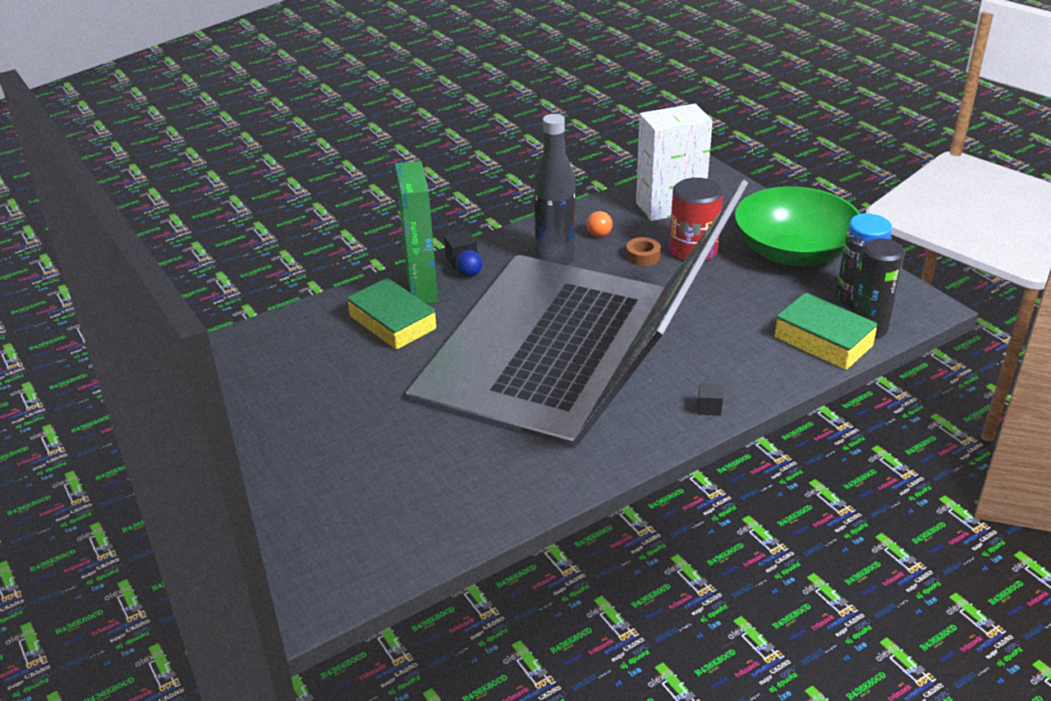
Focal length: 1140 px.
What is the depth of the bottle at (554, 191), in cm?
175.6
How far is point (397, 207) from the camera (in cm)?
359.1
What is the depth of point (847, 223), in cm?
174.1
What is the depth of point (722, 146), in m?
3.857
